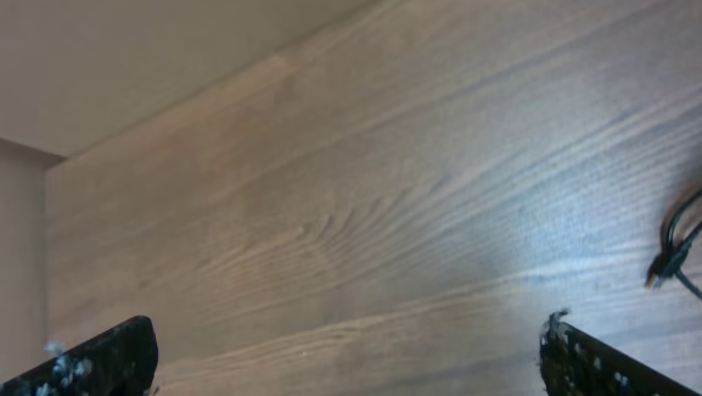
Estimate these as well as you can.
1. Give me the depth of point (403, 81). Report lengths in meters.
0.48
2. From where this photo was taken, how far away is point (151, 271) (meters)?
0.56
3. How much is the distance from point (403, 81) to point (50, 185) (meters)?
0.64
